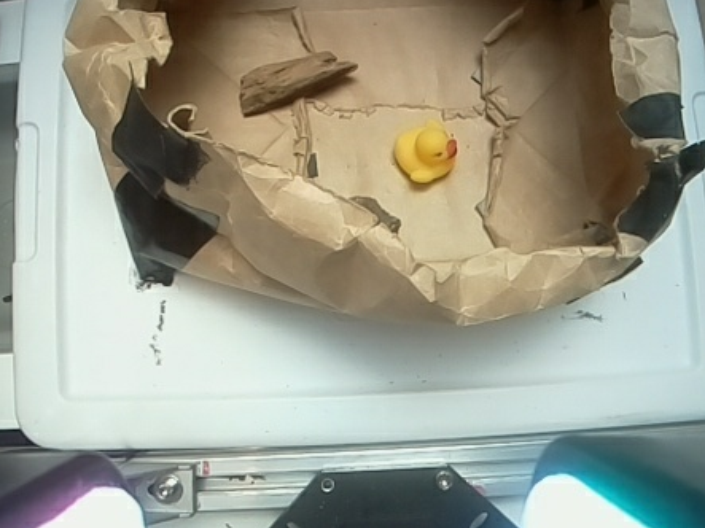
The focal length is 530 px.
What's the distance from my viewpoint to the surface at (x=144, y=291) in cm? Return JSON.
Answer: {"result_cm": 29.0}
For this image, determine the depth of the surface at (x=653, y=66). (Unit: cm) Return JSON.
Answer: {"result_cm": 20.9}
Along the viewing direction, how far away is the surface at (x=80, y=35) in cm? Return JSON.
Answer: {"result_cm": 20.8}
